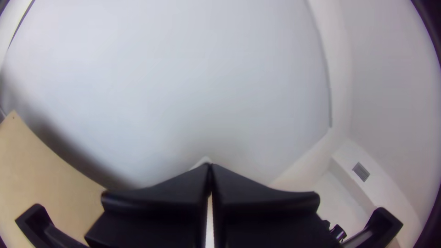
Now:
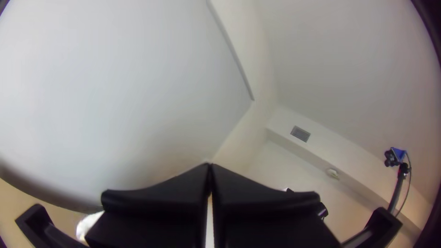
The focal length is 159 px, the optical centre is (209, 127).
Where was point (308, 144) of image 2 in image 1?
[365, 185]
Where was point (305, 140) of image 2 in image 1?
[364, 180]
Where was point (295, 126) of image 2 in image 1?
[358, 163]
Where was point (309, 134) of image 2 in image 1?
[369, 174]
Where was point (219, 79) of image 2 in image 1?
[311, 98]
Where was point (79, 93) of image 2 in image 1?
[168, 73]
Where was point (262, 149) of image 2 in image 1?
[320, 180]
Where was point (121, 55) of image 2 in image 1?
[225, 44]
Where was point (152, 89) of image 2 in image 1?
[250, 91]
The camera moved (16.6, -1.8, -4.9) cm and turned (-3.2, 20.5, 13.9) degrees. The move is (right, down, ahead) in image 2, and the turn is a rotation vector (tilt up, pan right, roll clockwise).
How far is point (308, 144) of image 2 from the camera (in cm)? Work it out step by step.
Same point in image 1: (365, 185)
Lens distortion: too large to triangulate
Depth ≈ 155.6 cm
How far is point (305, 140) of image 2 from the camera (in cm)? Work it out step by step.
Same point in image 1: (364, 180)
Lens distortion: too large to triangulate
Depth ≈ 159.4 cm
